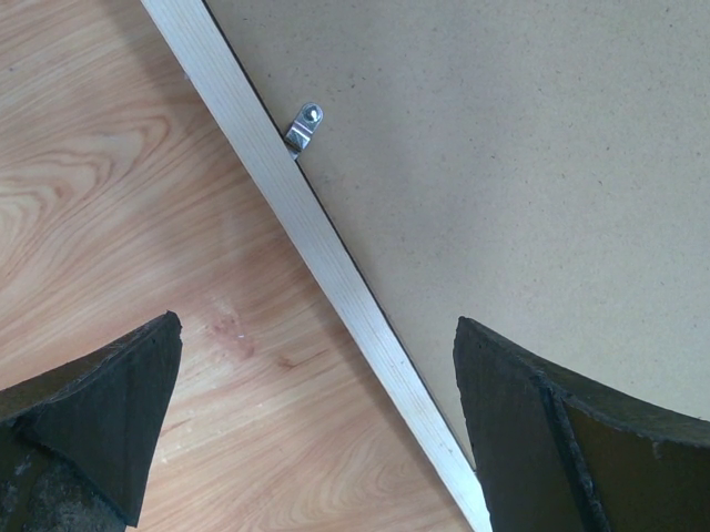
Estimate how far from the lens pixel x=276, y=71 is. Report lengths in centimeters. Format: JSON
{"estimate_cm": 18.6}
Estimate how far from the lens pixel x=51, y=232 is. Report lengths in centimeters. Format: JSON
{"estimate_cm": 20.2}
Estimate how far from the lens pixel x=10, y=244 is. Report lengths in centimeters. Format: JSON
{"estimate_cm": 20.0}
